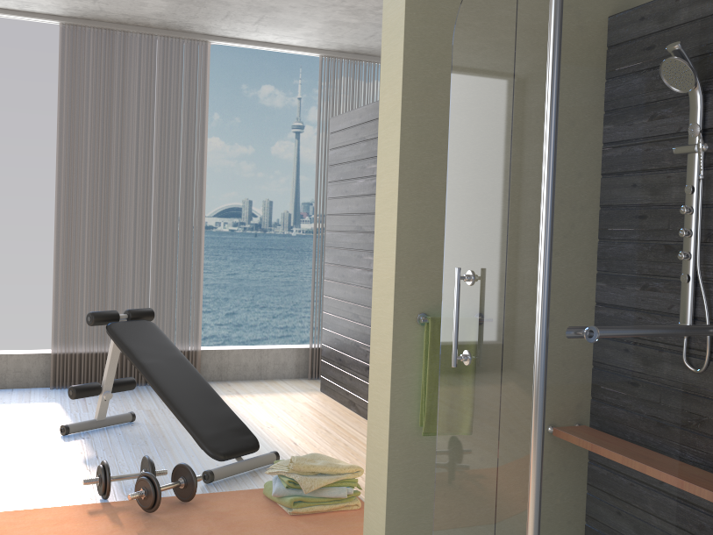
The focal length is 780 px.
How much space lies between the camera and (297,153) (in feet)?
117

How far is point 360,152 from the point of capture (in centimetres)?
544

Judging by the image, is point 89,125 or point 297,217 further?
point 297,217

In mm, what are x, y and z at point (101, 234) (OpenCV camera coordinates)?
(-1940, -250, 5899)

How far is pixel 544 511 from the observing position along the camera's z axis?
2036 mm

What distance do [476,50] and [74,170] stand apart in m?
4.27

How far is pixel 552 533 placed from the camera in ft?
6.73

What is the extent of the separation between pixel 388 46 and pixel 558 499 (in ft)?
5.55

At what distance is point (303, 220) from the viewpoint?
35.9m

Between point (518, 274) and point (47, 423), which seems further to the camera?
point (47, 423)

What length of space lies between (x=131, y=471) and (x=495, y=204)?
8.66 feet

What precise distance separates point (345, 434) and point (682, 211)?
10.2ft

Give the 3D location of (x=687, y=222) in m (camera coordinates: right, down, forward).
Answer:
(0.92, -0.13, 2.16)

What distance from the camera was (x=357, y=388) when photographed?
542cm

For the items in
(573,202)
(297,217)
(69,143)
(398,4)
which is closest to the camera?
(573,202)

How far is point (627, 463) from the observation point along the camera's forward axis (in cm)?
213

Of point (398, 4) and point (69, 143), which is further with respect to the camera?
point (69, 143)

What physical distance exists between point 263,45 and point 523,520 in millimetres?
4990

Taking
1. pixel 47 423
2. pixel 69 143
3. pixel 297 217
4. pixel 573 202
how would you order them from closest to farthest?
pixel 573 202 → pixel 47 423 → pixel 69 143 → pixel 297 217

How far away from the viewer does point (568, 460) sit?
2.06m

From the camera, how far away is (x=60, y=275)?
5812 mm

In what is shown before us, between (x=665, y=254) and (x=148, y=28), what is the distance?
15.8 feet

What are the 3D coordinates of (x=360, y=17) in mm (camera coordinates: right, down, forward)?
(31, -1753, 5435)
